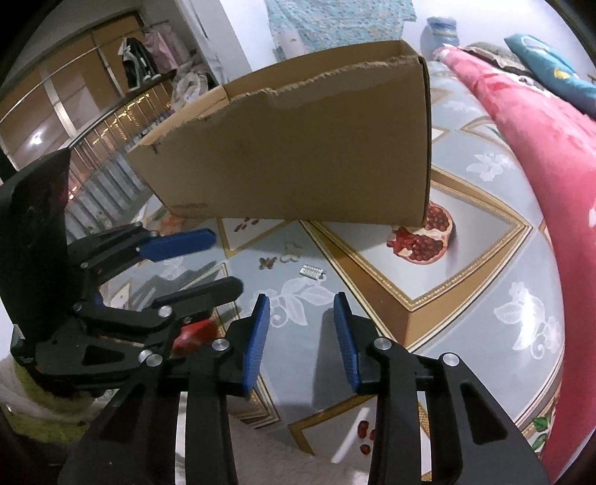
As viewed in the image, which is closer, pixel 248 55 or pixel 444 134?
pixel 444 134

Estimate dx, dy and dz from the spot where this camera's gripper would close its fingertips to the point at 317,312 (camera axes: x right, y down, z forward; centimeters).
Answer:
(0.7, 0.5, 0.6)

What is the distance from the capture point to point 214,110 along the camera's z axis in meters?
0.30

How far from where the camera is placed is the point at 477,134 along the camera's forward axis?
0.18 meters

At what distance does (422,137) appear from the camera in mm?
96

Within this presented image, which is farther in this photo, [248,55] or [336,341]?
[248,55]

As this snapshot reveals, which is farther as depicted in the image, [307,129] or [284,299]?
[284,299]

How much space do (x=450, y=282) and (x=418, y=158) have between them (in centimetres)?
7.5

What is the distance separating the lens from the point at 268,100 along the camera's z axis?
106 millimetres

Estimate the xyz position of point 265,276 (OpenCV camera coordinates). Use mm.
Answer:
(-29, 23, 166)

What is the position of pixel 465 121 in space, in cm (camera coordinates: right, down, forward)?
(19.8, -15.2, 19.8)

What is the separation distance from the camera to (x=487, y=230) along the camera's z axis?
0.399ft

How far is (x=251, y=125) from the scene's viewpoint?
0.12m

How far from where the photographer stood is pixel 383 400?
53 mm

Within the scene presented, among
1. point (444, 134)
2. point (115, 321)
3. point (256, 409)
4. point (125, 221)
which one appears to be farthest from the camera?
point (125, 221)

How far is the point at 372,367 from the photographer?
6.8cm

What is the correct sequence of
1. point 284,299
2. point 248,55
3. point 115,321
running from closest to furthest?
point 115,321, point 284,299, point 248,55

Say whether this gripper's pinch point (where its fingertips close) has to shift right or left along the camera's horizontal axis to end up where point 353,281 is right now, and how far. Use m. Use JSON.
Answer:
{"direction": "right", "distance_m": 0.030}

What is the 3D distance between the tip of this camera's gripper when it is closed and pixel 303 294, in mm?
18

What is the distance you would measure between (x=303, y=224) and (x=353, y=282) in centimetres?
7.0

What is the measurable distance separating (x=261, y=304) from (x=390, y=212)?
10.3 centimetres

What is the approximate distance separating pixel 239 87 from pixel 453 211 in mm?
359

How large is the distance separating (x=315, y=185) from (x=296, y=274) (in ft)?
0.20

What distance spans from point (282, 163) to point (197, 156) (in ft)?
0.25

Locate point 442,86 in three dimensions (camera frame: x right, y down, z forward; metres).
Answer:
(0.246, -0.284, 0.279)

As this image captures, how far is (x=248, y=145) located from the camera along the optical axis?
13.9 cm

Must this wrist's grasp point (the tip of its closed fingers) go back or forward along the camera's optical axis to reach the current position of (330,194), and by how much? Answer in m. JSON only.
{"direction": "forward", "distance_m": 0.025}
